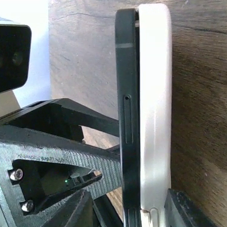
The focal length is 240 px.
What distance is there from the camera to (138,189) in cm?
9.2

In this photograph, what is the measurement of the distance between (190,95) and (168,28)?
5.1 centimetres

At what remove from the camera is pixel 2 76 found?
0.152m

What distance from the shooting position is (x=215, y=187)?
0.365 feet

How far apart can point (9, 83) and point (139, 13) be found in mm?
110

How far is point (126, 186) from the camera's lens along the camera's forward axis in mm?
93

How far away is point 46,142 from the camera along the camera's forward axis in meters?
0.131

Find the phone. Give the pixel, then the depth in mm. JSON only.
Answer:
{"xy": [127, 126], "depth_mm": 88}

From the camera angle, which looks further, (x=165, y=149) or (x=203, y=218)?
(x=165, y=149)

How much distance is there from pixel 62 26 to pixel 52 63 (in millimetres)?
128

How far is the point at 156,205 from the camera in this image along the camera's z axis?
8.9 cm

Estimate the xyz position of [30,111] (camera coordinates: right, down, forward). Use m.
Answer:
(-0.058, -0.002, 0.168)

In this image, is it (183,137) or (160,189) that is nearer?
(160,189)

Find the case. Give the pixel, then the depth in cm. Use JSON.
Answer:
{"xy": [156, 126], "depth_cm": 8.5}

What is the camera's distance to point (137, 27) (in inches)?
3.34

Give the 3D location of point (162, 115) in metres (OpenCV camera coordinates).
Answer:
(0.018, 0.001, 0.084)

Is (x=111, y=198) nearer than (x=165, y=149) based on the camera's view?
No

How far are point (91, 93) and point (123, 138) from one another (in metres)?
0.195

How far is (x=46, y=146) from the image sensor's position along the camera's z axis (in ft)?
0.418
